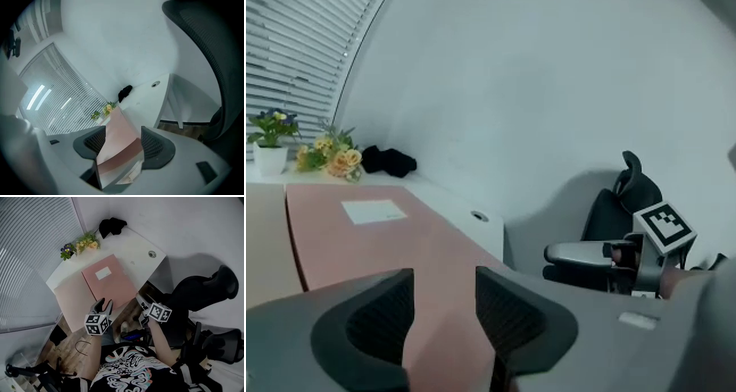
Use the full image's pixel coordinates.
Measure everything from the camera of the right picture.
- What's the distance to the flowers near x=329, y=158 from the camera position? (in cm) Number only.
= 30.3
- Say the depth of the pink folder near x=368, y=235. (in cm) Number only.
= 16.5
- Checking: how far is pixel x=338, y=102 from the pink folder near x=368, y=235? (in cm) Number only.
= 48.0
- If I drew a straight line from the flowers near x=329, y=158 to pixel x=403, y=152, how long would it be? (in cm) Number only.
= 37.8
- Give me the depth of pixel x=484, y=29. (in cm) Number only.
= 53.9
- camera distance: pixel x=348, y=213 less than pixel x=357, y=106? Yes or no?
= yes
